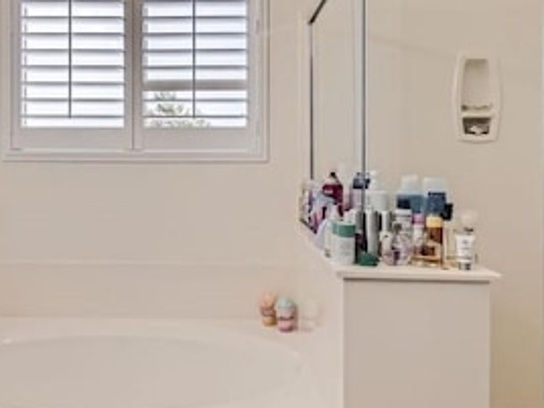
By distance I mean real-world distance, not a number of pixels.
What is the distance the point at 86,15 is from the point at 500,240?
1.94 metres

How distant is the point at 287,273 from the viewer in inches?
97.9

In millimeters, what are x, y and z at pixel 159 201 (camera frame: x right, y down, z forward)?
(-498, -15, 2445)

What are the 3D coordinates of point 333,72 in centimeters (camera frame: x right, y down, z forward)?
(22, -50, 214)

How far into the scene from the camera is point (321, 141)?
2.30m

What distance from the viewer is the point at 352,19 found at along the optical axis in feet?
6.18

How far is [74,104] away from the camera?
237cm

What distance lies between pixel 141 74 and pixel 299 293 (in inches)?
44.8

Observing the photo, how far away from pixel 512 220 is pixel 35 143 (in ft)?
6.50

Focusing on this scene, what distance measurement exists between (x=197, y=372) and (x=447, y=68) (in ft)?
5.14

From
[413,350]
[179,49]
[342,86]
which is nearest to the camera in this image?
[413,350]

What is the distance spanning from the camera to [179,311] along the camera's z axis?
8.12 ft

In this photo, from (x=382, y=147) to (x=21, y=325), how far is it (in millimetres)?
1605

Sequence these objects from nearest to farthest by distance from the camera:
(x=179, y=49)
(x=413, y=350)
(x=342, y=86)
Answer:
(x=413, y=350) < (x=342, y=86) < (x=179, y=49)

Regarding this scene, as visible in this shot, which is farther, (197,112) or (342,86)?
(197,112)

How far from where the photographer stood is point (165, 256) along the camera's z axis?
2.46 metres

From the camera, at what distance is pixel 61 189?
7.89 feet

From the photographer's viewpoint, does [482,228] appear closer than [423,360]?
No

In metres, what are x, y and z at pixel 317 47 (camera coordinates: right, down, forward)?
(0.18, -0.65, 2.33)

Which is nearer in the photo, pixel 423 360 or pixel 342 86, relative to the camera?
pixel 423 360

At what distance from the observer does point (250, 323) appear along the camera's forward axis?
245 centimetres

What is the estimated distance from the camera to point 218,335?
7.59ft

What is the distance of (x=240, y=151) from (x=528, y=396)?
140cm
